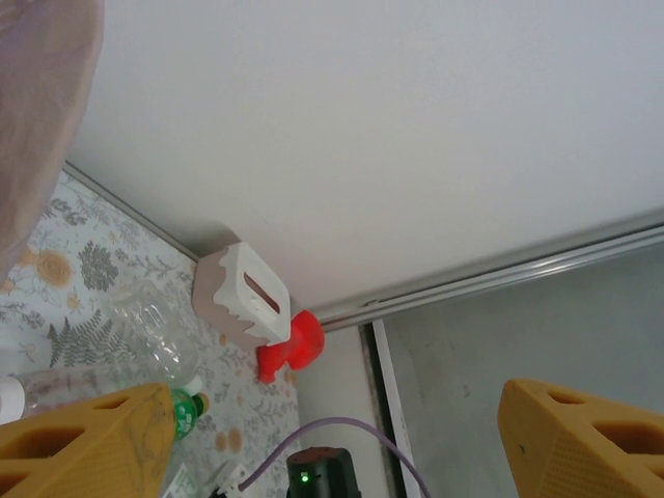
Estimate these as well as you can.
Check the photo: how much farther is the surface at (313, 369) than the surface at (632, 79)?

~19.8 in

